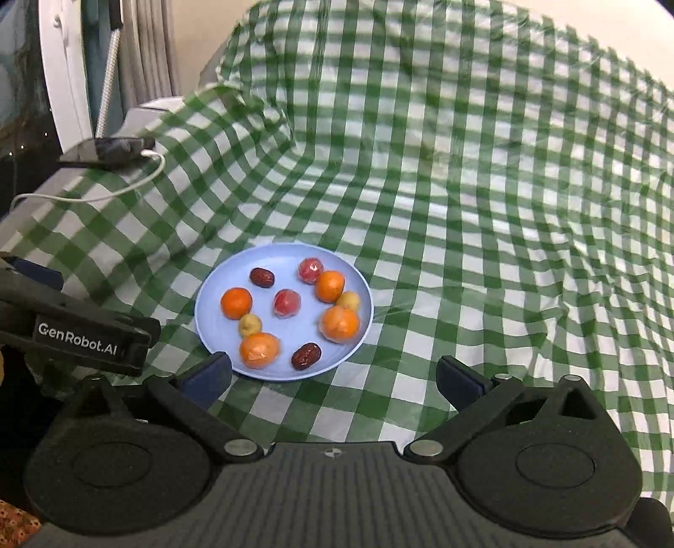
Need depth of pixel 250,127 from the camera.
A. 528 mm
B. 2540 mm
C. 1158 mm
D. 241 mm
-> A.
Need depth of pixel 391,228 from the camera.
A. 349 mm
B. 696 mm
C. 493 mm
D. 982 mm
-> C.
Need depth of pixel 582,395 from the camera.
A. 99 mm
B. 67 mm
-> B.
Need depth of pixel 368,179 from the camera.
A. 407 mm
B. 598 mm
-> B.
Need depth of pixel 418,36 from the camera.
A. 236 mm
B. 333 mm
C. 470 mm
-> C.
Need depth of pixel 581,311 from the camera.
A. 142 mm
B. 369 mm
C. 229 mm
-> B.
